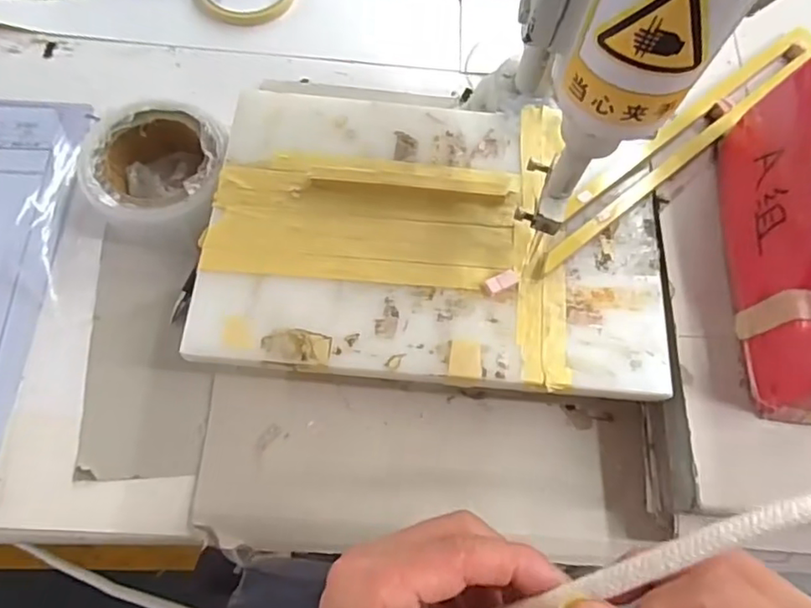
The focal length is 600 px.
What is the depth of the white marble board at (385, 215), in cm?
39.4
